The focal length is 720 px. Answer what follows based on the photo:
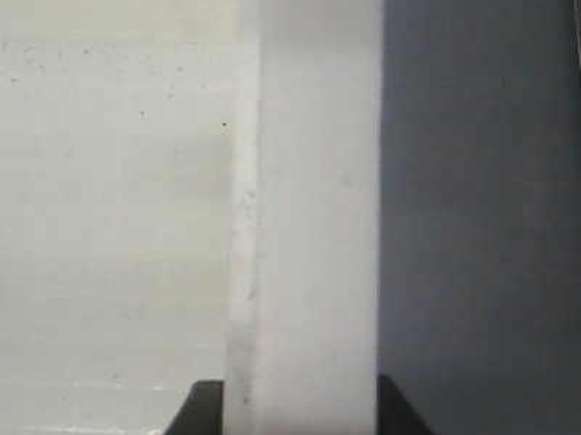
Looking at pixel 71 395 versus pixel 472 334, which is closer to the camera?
pixel 71 395

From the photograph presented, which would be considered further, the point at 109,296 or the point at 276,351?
the point at 109,296

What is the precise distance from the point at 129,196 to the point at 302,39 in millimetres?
320

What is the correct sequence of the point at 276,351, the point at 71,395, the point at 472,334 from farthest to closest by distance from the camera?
1. the point at 472,334
2. the point at 71,395
3. the point at 276,351

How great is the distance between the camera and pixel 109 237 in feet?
1.241

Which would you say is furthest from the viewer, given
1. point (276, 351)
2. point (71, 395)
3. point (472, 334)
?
point (472, 334)

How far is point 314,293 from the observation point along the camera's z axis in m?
0.086

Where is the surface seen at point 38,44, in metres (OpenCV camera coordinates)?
(-0.163, -0.113, 0.472)

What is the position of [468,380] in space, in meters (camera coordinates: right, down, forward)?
(0.239, 0.221, 0.964)

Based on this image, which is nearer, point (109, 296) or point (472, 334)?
point (109, 296)

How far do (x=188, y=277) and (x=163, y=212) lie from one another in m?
0.041

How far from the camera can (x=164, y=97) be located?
0.451m

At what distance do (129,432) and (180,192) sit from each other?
0.460ft

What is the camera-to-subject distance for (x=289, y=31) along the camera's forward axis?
0.090 meters

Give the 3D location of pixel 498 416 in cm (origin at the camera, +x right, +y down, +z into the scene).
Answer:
(27.7, 26.7, 95.4)

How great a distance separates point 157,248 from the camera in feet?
1.331

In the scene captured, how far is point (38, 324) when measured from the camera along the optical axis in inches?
13.66

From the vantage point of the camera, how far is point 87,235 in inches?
14.51

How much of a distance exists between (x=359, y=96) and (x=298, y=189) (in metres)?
0.014

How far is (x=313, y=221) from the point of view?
0.088m

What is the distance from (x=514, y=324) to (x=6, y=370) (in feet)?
2.524

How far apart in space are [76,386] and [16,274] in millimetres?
64

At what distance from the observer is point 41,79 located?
1.459ft
